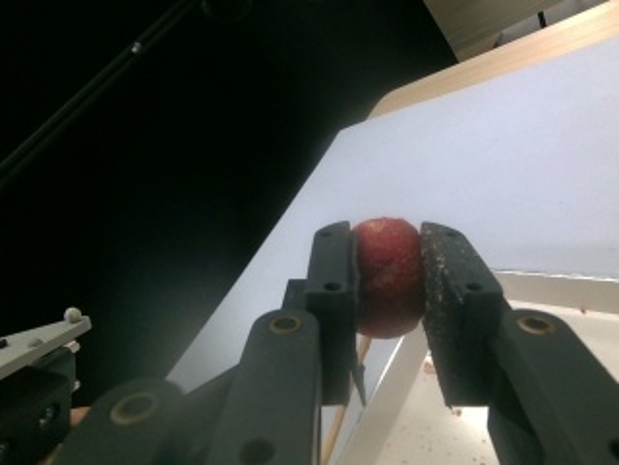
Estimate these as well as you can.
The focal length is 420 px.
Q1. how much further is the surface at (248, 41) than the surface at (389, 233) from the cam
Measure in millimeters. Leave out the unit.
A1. 997

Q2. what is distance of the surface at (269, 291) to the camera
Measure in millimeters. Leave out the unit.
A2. 443

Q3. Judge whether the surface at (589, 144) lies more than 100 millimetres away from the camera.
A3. Yes

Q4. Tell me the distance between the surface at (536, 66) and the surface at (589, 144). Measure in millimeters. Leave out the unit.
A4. 129

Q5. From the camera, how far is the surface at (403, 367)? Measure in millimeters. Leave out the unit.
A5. 231

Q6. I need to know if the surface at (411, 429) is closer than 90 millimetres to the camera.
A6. No

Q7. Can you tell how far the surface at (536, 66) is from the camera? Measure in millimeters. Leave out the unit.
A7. 339

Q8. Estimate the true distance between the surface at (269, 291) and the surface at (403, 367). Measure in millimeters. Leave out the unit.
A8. 232

